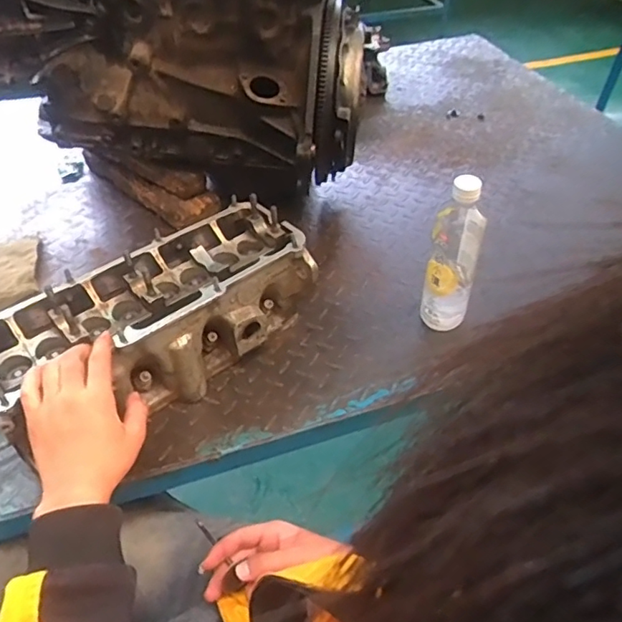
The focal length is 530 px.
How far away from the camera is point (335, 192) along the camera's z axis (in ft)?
3.312

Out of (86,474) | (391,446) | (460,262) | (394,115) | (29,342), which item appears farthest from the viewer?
(391,446)

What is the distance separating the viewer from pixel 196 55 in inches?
30.58

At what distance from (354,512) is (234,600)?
0.877m

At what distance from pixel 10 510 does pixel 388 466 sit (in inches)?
39.24

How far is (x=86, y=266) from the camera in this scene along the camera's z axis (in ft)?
2.778

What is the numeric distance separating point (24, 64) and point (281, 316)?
0.507m

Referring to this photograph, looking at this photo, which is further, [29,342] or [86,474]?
[29,342]

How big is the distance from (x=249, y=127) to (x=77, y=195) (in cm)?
38.8

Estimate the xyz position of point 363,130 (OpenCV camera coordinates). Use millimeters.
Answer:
(114, -390, 1145)

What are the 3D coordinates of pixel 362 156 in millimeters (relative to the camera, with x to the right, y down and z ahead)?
(106, -320, 1102)

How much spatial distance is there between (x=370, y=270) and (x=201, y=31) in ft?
1.378

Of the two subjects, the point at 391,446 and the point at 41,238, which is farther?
the point at 391,446

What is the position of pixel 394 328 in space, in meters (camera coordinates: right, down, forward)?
(0.115, 0.024, 0.732)

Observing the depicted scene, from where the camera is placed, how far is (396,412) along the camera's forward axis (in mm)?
669

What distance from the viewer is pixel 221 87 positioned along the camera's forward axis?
2.555 ft

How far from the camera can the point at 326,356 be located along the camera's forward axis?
0.708 metres

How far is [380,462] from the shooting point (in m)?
1.377

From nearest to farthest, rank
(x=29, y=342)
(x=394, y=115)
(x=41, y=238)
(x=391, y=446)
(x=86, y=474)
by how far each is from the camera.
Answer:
(x=86, y=474), (x=29, y=342), (x=41, y=238), (x=394, y=115), (x=391, y=446)

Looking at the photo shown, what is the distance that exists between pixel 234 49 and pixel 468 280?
0.477 meters

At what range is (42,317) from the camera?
1.926 ft

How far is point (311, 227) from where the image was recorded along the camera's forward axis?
3.074 ft

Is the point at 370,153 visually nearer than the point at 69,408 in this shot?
No
